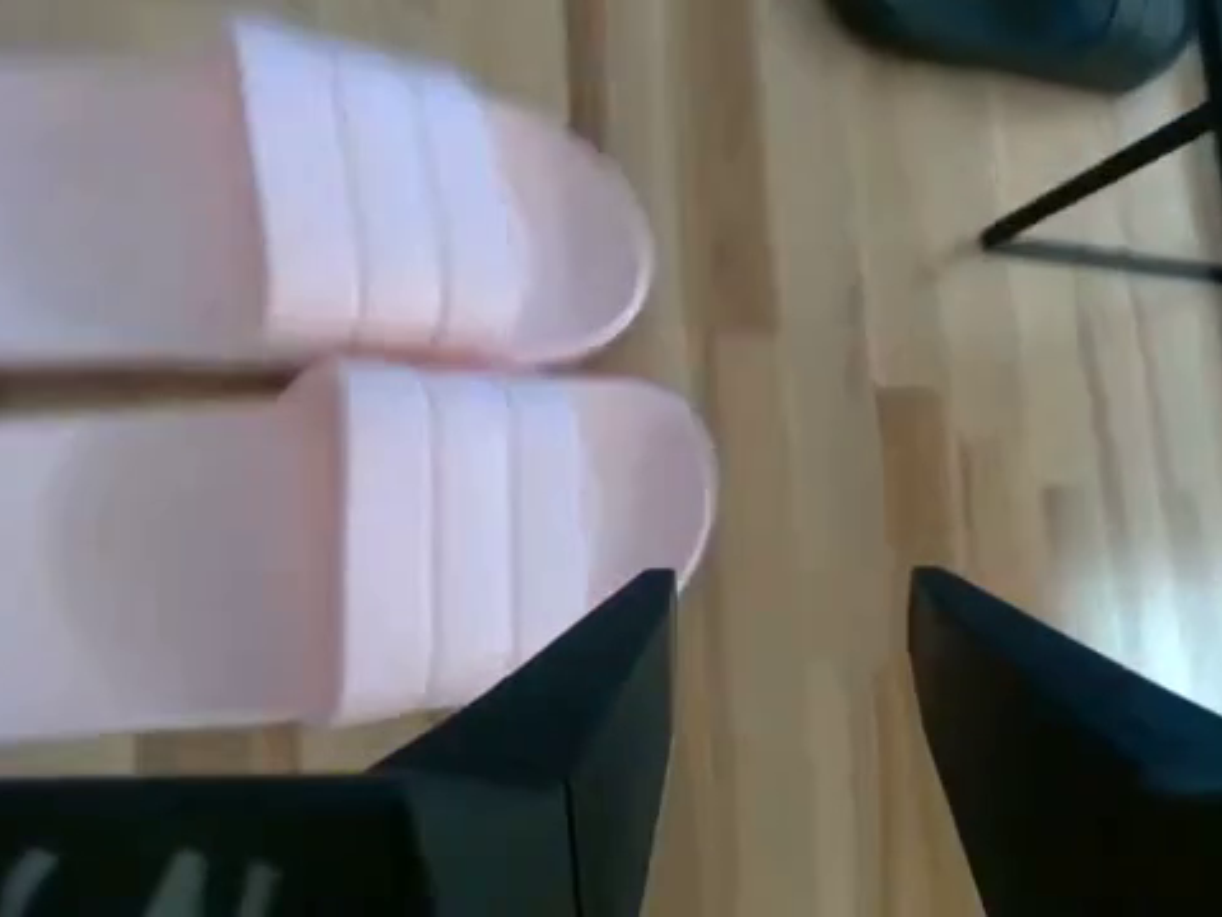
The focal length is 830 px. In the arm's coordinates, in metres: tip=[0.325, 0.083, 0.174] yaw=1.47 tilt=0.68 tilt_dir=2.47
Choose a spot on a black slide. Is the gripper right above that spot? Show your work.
Black slide: pixel (1075, 42)
Where the gripper would land: (533, 618)
Error right in the picture ~ 0.250 m
Error up in the picture ~ 0.287 m
Picture right, in the arm's axes = (cos(yaw), sin(yaw)) = (cos(1.47), sin(1.47)) = (0.101, 0.995)
Picture up, in the arm's axes = (-sin(yaw), cos(yaw)) = (-0.995, 0.101)
Move = error right * picture right + error up * picture up = 0.250 * (0.101, 0.995) + 0.287 * (-0.995, 0.101) = (-0.260, 0.278) m
New position = tip + move = (0.325, 0.083) + (-0.260, 0.278) = (0.065, 0.361) m
Distance to move = sqrt((-0.260)**2 + 0.278**2) = 0.381 m
Lined up (within 0.02 m)? 0.381 >= 0.02, so no
